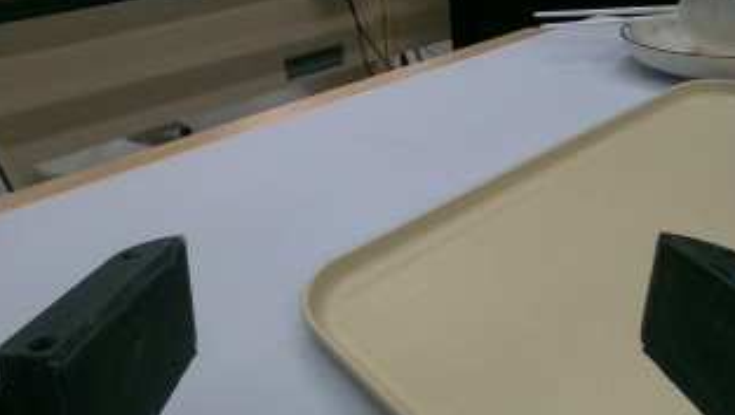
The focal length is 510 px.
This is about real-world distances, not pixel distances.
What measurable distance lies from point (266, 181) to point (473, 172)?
0.14 metres

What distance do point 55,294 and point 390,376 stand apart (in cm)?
18.2

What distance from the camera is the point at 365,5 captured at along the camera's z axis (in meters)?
1.51

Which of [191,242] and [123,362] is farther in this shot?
[191,242]

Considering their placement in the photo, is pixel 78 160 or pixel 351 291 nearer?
pixel 351 291

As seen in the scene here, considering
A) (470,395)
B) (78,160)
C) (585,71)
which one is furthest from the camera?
(78,160)

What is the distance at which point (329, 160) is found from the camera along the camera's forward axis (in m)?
0.36

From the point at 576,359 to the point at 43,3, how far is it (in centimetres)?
103.9

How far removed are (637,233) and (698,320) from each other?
0.612ft

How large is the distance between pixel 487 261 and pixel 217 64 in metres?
1.25

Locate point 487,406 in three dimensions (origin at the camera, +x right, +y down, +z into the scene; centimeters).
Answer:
(4.1, 6.8, 17.1)

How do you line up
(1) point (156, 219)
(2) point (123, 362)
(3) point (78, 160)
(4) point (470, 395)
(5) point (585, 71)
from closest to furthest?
1. (2) point (123, 362)
2. (4) point (470, 395)
3. (1) point (156, 219)
4. (5) point (585, 71)
5. (3) point (78, 160)

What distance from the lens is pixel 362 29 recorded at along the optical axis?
1.53 metres

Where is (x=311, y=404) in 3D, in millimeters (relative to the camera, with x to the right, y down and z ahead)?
(-20, 71, 181)

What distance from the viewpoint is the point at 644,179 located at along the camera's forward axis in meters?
0.29

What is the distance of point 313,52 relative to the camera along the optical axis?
147.5cm

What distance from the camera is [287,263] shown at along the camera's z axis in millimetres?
259

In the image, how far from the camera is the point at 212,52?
1319mm

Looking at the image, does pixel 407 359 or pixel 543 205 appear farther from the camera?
pixel 543 205

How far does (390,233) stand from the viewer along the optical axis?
0.25 metres

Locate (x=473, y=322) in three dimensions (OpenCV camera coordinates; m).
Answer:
(0.043, 0.047, 0.208)

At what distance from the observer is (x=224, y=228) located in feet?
0.97

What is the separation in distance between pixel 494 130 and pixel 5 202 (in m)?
0.39
